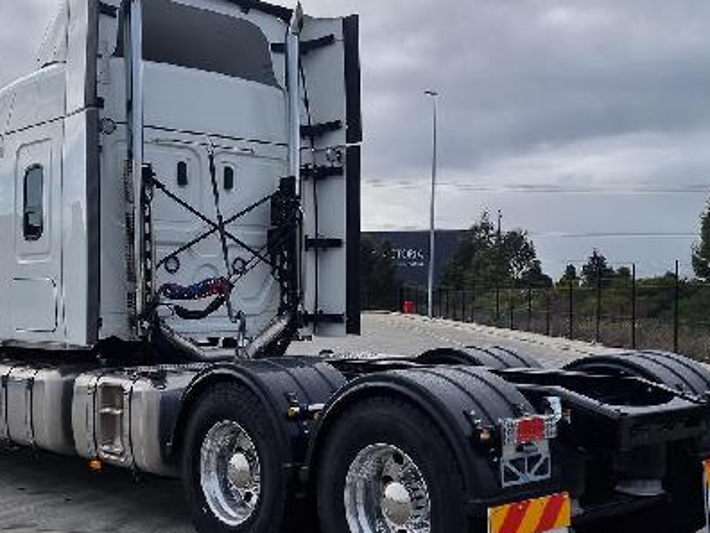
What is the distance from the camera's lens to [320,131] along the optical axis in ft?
28.7

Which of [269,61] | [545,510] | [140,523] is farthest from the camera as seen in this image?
[269,61]

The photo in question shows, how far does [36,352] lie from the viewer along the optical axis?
8.67 m

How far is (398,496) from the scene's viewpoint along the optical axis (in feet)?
16.9

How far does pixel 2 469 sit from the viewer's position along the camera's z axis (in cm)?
936

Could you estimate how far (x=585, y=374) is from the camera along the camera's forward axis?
6.44 metres

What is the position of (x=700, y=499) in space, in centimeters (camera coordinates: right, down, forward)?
(197, 133, 600)

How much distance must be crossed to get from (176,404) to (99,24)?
2.81 metres

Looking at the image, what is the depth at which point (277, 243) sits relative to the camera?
336 inches

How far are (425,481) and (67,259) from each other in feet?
12.8

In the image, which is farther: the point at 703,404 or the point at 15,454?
the point at 15,454

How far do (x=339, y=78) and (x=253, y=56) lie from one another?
0.72 meters

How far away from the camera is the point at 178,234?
7.96m

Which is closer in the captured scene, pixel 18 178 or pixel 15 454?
pixel 18 178

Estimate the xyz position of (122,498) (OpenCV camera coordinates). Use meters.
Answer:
(-1.79, 1.78, 8.04)

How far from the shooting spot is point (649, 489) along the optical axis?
583 cm

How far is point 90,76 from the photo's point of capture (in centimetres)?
739

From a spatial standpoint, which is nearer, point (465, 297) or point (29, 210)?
point (29, 210)

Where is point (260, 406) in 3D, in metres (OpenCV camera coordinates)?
(-0.53, 0.79, 5.88)

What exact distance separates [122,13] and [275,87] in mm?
1492

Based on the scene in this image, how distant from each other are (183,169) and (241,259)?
34.5 inches

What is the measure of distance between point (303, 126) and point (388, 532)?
432 cm

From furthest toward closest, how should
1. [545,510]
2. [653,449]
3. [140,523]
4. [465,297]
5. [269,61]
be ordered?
[465,297] → [269,61] → [140,523] → [653,449] → [545,510]
